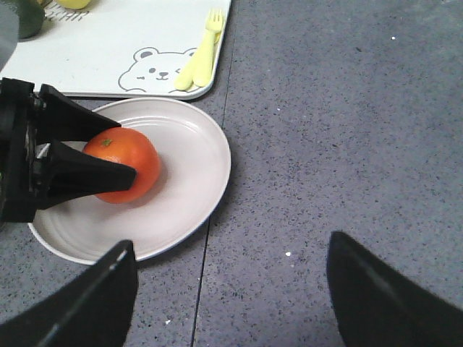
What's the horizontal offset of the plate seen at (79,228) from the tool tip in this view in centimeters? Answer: left by 14.5cm
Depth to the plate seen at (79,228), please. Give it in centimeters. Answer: 33.8cm
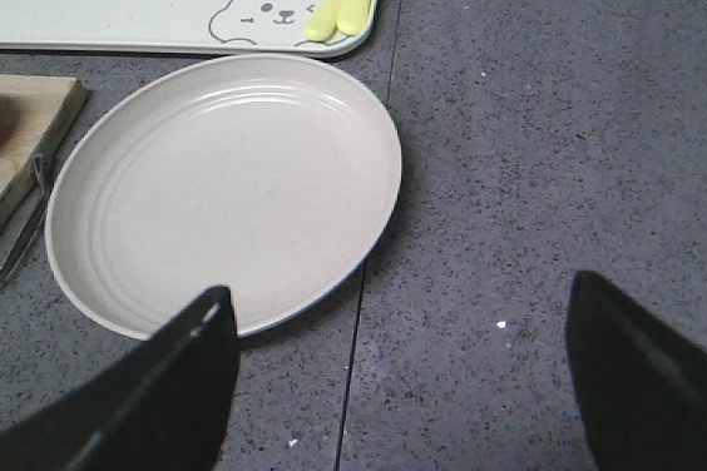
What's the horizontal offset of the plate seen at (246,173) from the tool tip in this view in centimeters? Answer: left by 9.8cm
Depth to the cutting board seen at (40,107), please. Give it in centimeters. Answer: 41.1cm
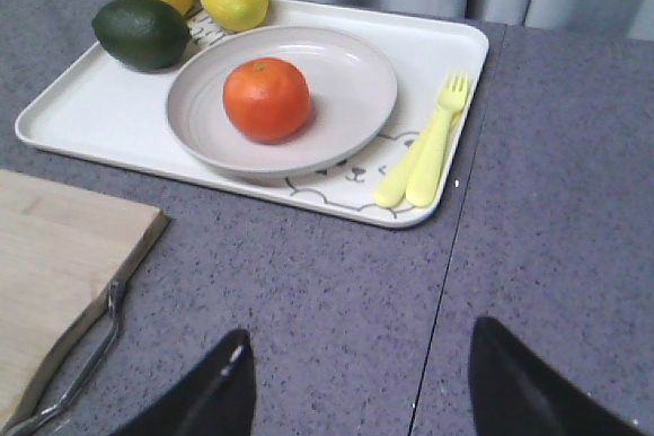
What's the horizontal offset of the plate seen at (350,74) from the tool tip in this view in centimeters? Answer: left by 1.3cm
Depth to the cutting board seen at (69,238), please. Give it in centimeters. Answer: 39.6cm
